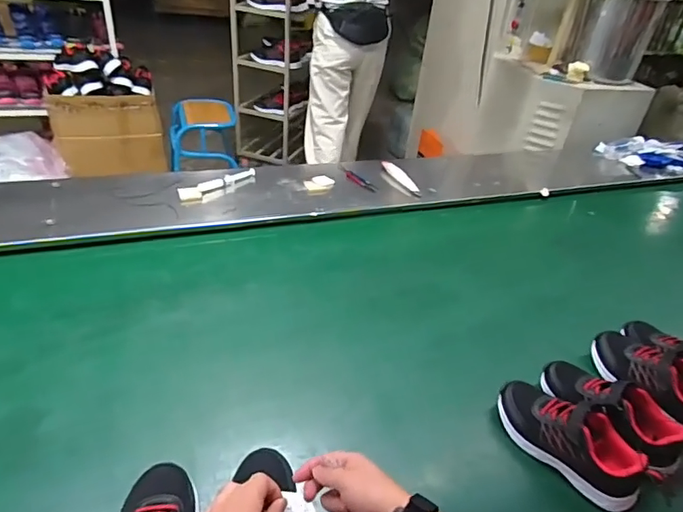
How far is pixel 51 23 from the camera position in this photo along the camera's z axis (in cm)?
205.7

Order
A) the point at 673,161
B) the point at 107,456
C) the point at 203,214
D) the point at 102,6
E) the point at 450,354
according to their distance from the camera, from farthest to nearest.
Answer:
the point at 102,6 → the point at 673,161 → the point at 203,214 → the point at 450,354 → the point at 107,456

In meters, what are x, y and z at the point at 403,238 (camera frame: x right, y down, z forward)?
(0.134, -0.036, 1.040)

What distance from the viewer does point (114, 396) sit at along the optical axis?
0.631 meters

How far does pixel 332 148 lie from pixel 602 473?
1687 mm

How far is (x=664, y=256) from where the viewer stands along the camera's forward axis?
1.183m

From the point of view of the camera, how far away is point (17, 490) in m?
0.524

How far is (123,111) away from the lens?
1.866 metres

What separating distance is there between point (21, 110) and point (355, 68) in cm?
144.3

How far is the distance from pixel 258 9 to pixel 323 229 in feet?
5.065

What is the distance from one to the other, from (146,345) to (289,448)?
0.272 metres

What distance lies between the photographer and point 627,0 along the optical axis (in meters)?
1.329

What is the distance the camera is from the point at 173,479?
0.502 metres

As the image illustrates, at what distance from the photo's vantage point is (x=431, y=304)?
2.726ft

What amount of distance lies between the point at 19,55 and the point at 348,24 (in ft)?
4.529

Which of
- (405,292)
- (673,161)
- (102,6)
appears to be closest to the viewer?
(405,292)

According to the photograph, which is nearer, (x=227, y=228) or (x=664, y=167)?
(x=227, y=228)

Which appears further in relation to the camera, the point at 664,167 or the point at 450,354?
the point at 664,167

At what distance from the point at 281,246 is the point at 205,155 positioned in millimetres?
1129

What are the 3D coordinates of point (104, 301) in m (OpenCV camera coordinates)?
(-0.369, 0.072, 0.761)

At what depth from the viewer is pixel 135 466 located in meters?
0.555

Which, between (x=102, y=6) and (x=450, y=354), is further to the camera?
(x=102, y=6)

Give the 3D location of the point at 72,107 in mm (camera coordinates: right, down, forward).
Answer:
(-974, -534, 1809)
